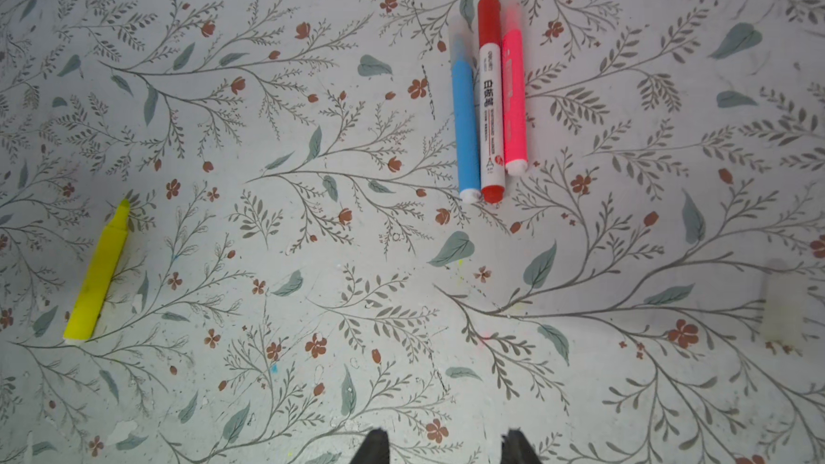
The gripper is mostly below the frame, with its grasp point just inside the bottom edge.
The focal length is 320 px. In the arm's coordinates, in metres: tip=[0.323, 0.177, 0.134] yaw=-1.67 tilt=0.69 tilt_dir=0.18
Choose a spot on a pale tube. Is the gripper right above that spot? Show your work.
Pale tube: pixel (782, 306)
Going straight down, the gripper lands at: (482, 385)
Error right in the picture: about 0.173 m
Error up in the picture: about 0.045 m
Picture right, in the arm's axes = (cos(yaw), sin(yaw)) = (cos(-1.67), sin(-1.67)) = (-0.099, -0.995)
Picture up, in the arm's axes = (-sin(yaw), cos(yaw)) = (0.995, -0.099)
Move = error right * picture right + error up * picture up = 0.173 * (-0.099, -0.995) + 0.045 * (0.995, -0.099) = (0.028, -0.177) m
Goal = tip + move = (0.323, 0.177) + (0.028, -0.177) = (0.351, 0.000) m
Distance to move = sqrt(0.028^2 + (-0.177)^2) = 0.179 m
Lined up (within 0.02 m)? 0.179 >= 0.02, so no
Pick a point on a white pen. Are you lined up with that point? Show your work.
White pen: pixel (491, 115)
Going straight down, the gripper lands at: (482, 385)
Error right in the picture: about 0.012 m
Error up in the picture: about 0.168 m
Picture right, in the arm's axes = (cos(yaw), sin(yaw)) = (cos(-1.67), sin(-1.67)) = (-0.099, -0.995)
Picture up, in the arm's axes = (-sin(yaw), cos(yaw)) = (0.995, -0.099)
Move = error right * picture right + error up * picture up = 0.012 * (-0.099, -0.995) + 0.168 * (0.995, -0.099) = (0.166, -0.029) m
Goal = tip + move = (0.323, 0.177) + (0.166, -0.029) = (0.489, 0.148) m
Distance to move = sqrt(0.166^2 + (-0.029)^2) = 0.169 m
Lined up (within 0.02 m)? 0.169 >= 0.02, so no
